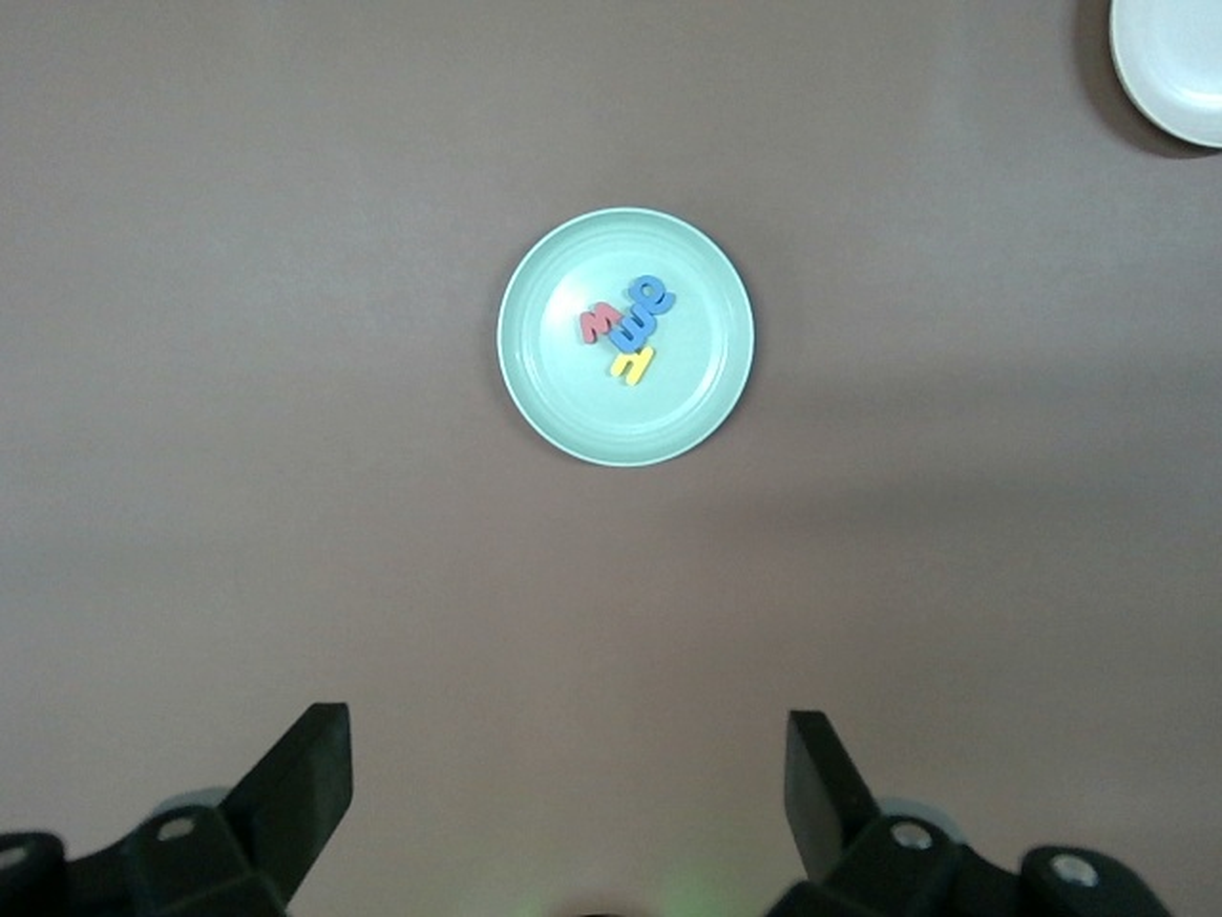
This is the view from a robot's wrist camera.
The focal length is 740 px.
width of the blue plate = 199 millimeters
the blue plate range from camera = 584 millimeters
